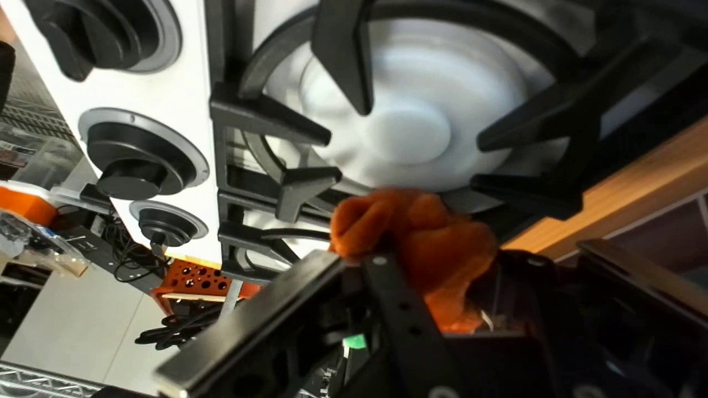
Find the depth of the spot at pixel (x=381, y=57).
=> approximately 114 millimetres
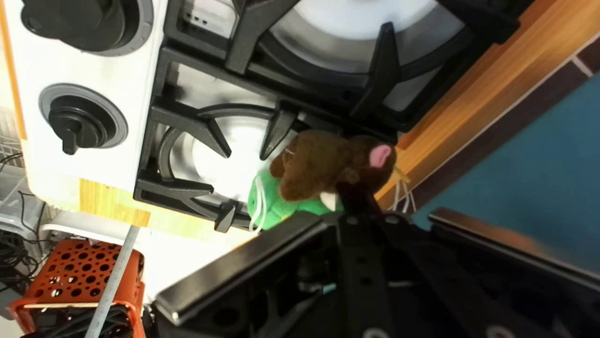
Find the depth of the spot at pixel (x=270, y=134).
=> approximately 187 millimetres
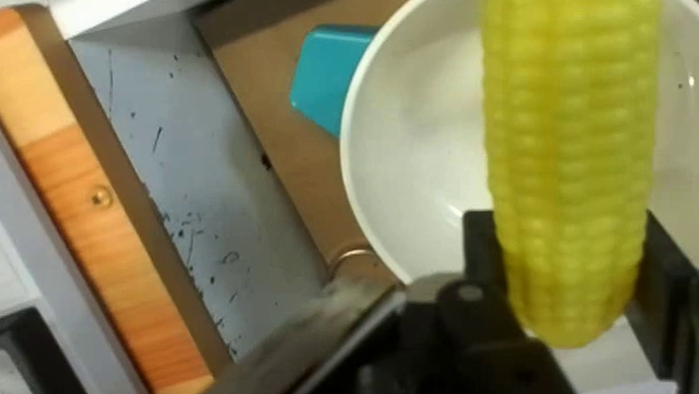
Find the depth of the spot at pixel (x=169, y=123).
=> approximately 265 millimetres
